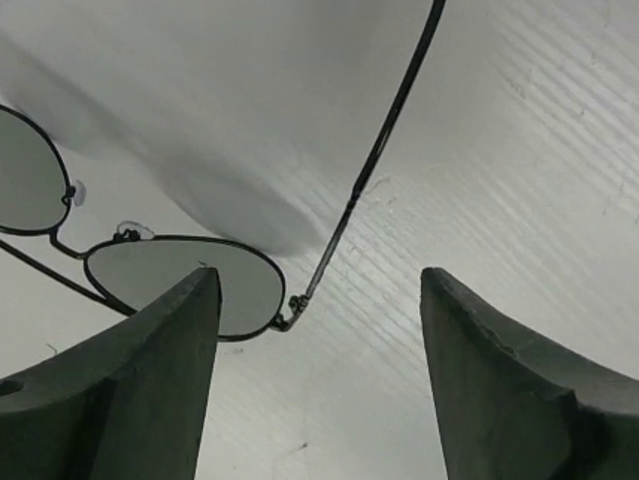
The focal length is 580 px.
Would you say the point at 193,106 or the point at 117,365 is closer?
the point at 117,365

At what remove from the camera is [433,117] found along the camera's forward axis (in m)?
0.184

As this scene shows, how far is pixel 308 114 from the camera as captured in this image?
0.628 feet

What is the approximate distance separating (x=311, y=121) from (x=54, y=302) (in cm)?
13.4

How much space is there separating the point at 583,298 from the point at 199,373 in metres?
0.136

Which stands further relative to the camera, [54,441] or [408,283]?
[408,283]

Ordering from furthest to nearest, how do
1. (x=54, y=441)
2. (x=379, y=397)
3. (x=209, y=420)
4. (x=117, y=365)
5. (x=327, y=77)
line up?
(x=209, y=420) > (x=379, y=397) > (x=327, y=77) > (x=117, y=365) > (x=54, y=441)

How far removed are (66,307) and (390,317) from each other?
5.23 inches

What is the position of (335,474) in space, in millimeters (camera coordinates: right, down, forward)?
(7, 98, 247)

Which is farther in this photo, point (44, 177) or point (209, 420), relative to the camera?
point (209, 420)

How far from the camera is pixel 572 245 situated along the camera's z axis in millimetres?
190

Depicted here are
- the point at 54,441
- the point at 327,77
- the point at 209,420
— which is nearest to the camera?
the point at 54,441

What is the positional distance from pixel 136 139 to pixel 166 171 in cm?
1.5

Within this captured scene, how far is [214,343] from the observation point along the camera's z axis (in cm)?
14.1

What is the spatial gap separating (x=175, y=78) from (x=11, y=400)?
0.147 meters

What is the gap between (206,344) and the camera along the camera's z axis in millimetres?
133

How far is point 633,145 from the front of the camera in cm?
17.5

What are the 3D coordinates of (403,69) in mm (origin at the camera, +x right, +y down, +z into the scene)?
(27, -53, 180)

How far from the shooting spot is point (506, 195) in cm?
18.8

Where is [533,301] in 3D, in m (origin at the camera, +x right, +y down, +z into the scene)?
(0.074, 0.021, 0.201)

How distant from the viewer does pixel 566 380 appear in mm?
79

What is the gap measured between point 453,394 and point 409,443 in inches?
5.11

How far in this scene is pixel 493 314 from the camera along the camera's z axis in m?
0.110
